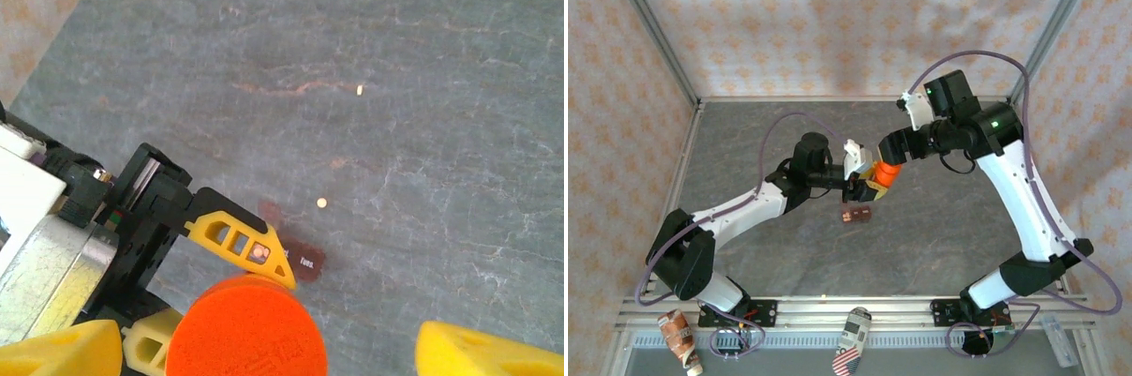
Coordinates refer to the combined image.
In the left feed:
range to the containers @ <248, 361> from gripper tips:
0.022 metres
